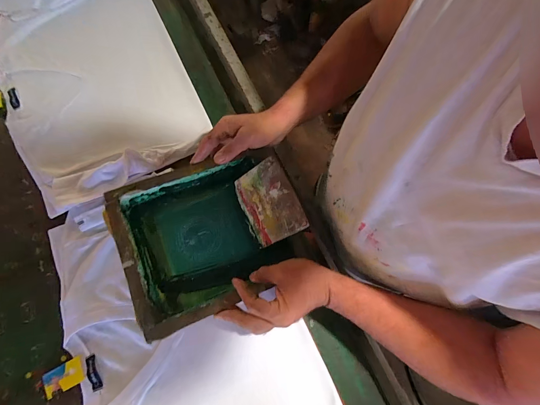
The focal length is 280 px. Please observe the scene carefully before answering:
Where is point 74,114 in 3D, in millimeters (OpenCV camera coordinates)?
(-410, -185, 581)

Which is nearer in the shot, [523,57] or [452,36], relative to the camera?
[523,57]

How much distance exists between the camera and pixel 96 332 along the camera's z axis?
0.457 m

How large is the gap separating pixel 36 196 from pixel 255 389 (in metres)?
0.534

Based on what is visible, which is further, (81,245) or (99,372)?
(81,245)

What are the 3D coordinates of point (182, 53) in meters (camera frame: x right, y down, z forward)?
(-0.194, -0.331, 0.617)

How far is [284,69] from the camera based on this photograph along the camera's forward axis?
73.02 inches

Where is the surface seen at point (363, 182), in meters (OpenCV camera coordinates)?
(0.122, -0.026, 0.359)

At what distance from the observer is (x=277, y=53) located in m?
1.746

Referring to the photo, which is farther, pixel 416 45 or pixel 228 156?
pixel 228 156

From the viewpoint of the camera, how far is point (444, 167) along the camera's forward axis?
0.263m

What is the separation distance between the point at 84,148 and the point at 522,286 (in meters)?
0.696

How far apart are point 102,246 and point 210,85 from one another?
39.2 cm

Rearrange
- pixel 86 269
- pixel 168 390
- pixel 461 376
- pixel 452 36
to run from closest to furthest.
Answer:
1. pixel 452 36
2. pixel 461 376
3. pixel 168 390
4. pixel 86 269

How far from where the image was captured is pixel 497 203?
0.748ft

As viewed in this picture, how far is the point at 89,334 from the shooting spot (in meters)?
0.455

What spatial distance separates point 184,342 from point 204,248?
0.155m

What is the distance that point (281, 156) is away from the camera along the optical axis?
0.566 meters

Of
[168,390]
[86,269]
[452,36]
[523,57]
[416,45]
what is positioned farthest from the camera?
[86,269]

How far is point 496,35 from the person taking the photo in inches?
7.99

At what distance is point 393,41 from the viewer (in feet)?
0.950

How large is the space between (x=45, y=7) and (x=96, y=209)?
518 millimetres

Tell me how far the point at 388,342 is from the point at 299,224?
197 millimetres
